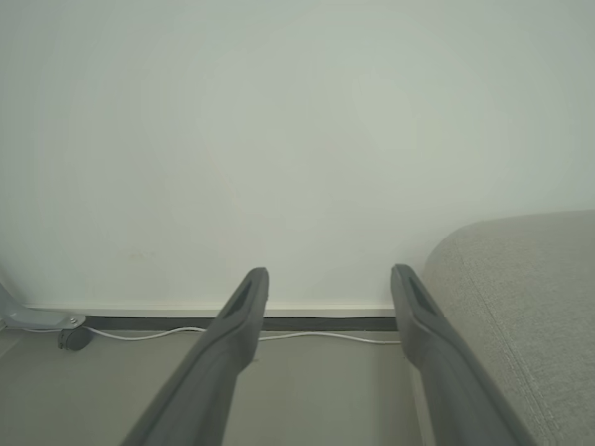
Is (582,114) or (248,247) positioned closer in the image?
(582,114)

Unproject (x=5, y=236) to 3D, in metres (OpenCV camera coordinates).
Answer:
(-0.639, 0.032, 0.709)

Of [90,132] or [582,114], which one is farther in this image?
[90,132]

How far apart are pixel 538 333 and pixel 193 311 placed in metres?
0.674

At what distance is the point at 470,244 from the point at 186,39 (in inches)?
18.47

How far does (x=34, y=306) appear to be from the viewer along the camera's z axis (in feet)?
2.637

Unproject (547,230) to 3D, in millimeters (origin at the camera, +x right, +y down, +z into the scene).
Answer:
(270, 7, 306)

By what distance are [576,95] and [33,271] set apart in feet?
3.621

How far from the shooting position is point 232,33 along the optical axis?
451mm

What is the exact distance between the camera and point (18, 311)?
2.519 ft

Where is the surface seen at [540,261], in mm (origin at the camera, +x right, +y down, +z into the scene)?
(228, 35, 264)

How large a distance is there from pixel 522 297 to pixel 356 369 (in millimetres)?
415

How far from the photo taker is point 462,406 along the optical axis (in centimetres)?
5.7

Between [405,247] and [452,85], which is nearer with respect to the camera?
[452,85]

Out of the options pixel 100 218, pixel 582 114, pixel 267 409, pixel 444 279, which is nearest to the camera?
pixel 444 279

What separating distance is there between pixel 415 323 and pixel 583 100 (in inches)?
20.72

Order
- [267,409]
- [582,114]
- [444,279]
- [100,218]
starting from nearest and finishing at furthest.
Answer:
[444,279] → [582,114] → [267,409] → [100,218]

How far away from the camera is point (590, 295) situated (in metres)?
0.212

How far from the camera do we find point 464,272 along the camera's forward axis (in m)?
0.302

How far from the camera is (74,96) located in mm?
533

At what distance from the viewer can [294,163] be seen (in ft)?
1.715

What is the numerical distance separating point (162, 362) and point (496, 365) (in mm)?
672

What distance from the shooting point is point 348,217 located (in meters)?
0.552
